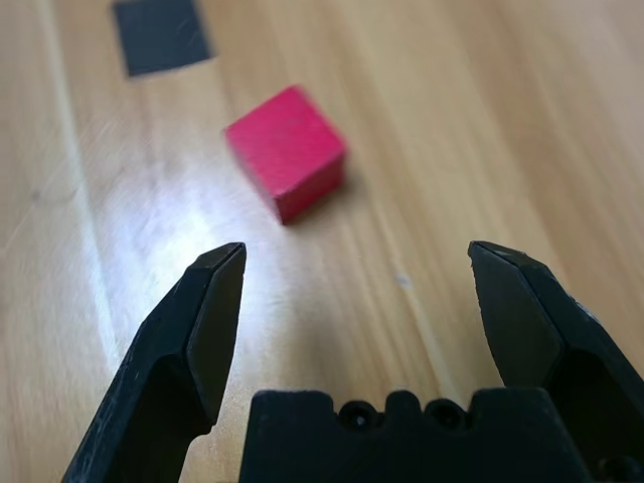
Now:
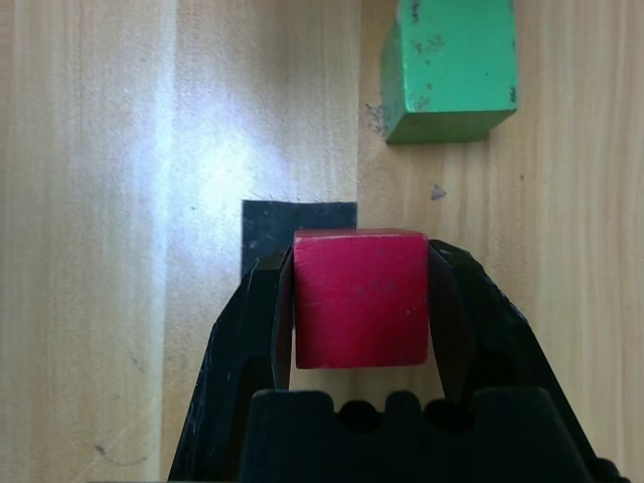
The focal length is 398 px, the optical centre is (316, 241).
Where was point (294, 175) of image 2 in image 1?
out of view
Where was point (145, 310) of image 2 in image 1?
[50, 74]
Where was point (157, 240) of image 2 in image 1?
[50, 30]
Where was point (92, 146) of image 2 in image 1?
out of view
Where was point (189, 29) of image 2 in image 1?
out of view
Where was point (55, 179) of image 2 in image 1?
out of view
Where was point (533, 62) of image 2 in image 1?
out of view
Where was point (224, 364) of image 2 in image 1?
on the gripper
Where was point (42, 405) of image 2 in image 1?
out of view
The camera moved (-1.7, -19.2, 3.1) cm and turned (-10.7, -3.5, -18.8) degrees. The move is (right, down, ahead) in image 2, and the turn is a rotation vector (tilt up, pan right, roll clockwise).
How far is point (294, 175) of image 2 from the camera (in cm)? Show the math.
In image 1: out of view, so can't triangulate
Estimated depth ~ 16.6 cm
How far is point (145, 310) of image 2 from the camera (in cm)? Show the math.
In image 1: (50, 74)
Lens distortion: small
Corrected for the turn = (50, 74) rotated by (10.7, 3.5, 18.8) degrees = (139, -97)
Disparity in y = -97 - 310 = -407 px
Pixels from centre = -97 - 241 = -338 px
Depth = (focal length * move down - pixels from centre * move ahead) / disparity = (398 * (-19.2) - (-338) * 3.1) / (-407) = (-7641.6 - (-1047.8)) / (-407) = -6593.8 / (-407) = 16.2 cm
